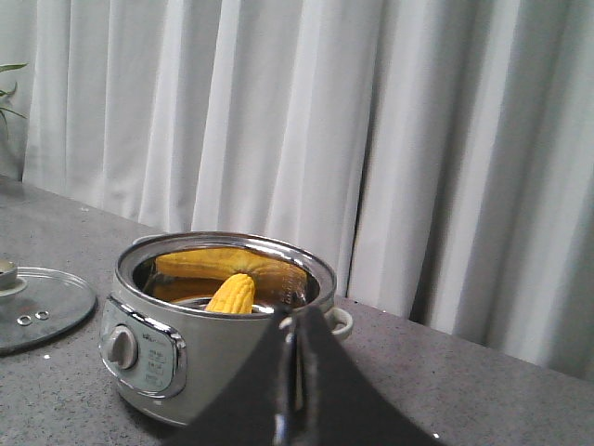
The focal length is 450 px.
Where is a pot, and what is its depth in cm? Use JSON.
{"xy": [172, 353], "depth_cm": 37.8}
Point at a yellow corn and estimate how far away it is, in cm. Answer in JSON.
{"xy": [234, 297], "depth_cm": 48.8}
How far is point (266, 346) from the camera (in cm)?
9.3
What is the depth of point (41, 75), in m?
1.130
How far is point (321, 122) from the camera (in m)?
0.750
